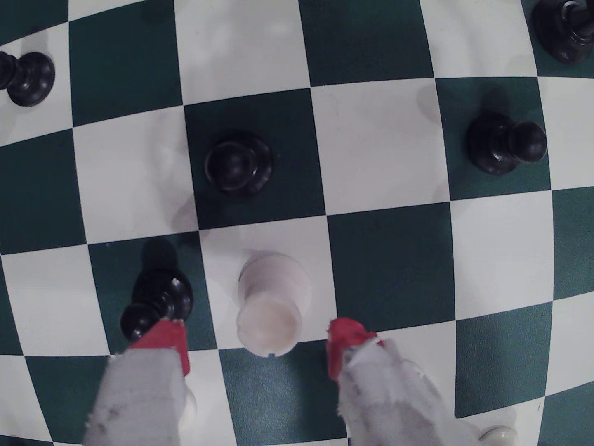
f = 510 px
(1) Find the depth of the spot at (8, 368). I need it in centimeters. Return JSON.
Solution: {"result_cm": 15.4}
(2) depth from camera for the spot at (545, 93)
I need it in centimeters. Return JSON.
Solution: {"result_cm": 14.1}
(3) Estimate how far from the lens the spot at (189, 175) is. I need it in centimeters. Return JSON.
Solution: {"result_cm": 14.5}
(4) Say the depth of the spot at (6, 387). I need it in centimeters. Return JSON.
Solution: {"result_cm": 15.5}
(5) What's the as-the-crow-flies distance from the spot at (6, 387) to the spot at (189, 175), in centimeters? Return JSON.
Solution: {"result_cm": 11.1}
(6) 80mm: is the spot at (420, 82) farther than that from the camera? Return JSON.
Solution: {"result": true}
